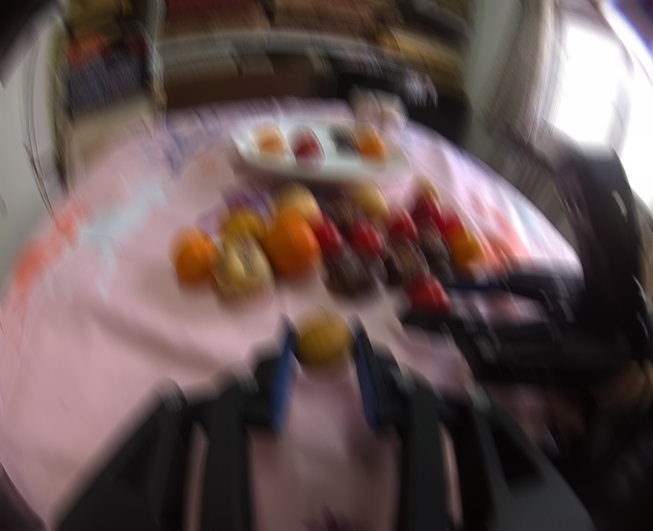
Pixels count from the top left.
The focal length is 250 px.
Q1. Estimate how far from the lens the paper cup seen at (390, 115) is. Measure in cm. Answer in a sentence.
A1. It's roughly 52.8 cm from the lens.

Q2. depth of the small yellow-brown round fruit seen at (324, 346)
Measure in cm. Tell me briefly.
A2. 10.6 cm.

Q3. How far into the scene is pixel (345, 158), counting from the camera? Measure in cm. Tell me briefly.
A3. 36.8 cm, roughly.

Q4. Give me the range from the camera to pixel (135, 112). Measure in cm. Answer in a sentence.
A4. I'd say 78.3 cm.

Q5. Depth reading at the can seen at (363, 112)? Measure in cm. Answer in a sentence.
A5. It's about 51.8 cm away.

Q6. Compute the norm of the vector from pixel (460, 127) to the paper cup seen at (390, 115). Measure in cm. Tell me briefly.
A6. Around 125.1 cm.

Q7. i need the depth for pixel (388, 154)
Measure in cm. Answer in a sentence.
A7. Its depth is about 37.5 cm.

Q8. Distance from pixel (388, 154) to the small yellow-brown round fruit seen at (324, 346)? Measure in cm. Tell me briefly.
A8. Estimated: 36.5 cm.

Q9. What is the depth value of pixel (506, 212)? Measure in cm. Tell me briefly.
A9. 34.7 cm.

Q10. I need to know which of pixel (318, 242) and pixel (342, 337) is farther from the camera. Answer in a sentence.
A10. I'd go with pixel (318, 242).

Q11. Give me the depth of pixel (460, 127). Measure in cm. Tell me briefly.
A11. About 132.5 cm.

